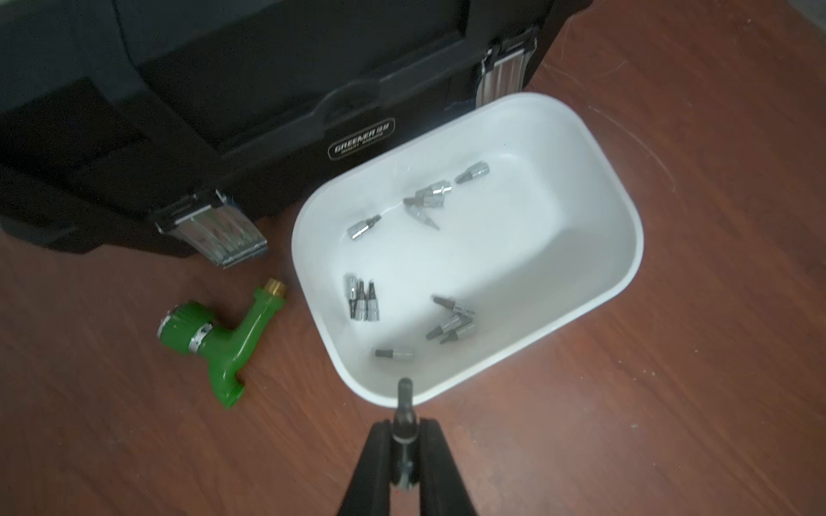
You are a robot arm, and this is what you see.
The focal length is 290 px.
Question: How broad is the white storage box (cm)?
Answer: roughly 16.6 cm

Question: Tell me how long the white storage box is, end to end. (Unit: cm)
Answer: Approximately 25.5 cm.

